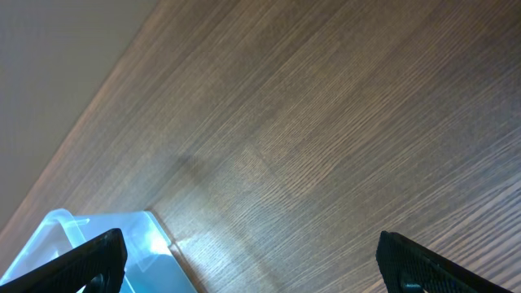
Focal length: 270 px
Operator: In the image from the wrist camera, what shift lines the gripper up on the container at 155,273 in inches? Reply in plain English.
Robot: Slide 5.3 in to the left and 8.8 in down.
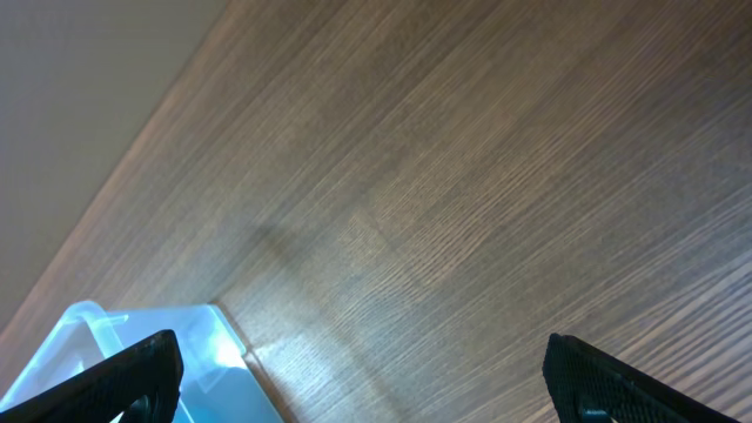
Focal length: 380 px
Operator: In the image from the wrist camera, what shift lines the gripper up on the container at 223,397 in inches? Reply in plain English.
Robot: Slide 5.3 in to the left and 8.8 in down.
